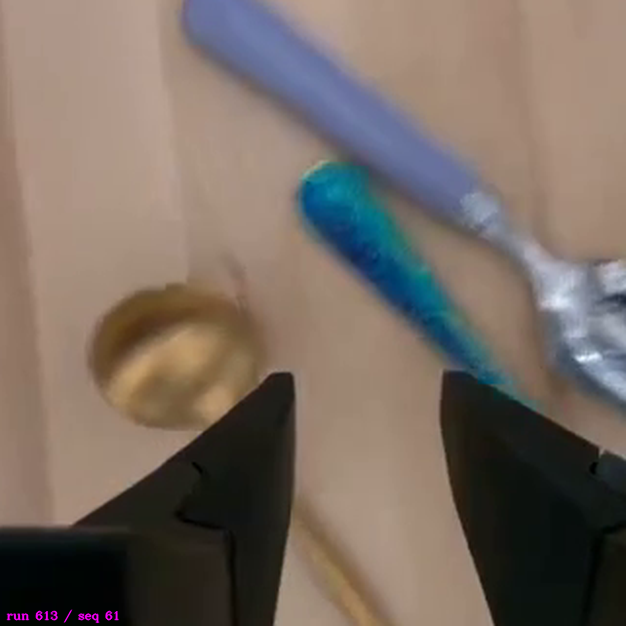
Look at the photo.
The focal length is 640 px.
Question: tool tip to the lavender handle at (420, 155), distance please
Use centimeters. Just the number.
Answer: 6.8

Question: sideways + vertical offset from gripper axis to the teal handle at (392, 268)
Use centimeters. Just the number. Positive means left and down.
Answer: -0.7, -0.6

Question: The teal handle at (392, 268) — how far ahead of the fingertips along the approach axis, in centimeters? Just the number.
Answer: 4.9

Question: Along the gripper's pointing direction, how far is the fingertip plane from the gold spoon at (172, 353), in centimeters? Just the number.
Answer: 4.1

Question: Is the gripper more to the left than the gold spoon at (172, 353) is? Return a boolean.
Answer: false

